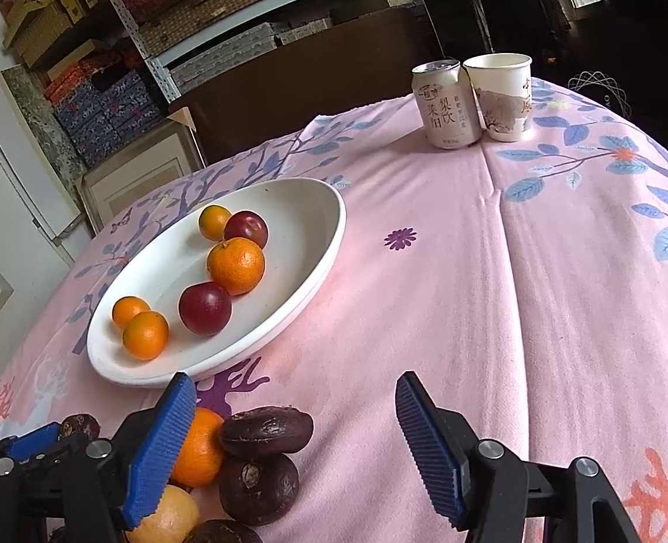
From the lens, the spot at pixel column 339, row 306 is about 24 centimetres away.
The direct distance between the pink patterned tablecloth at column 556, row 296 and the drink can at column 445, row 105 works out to 23 centimetres.
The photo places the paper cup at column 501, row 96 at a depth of 29 centimetres.
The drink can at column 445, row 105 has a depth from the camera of 32 centimetres.
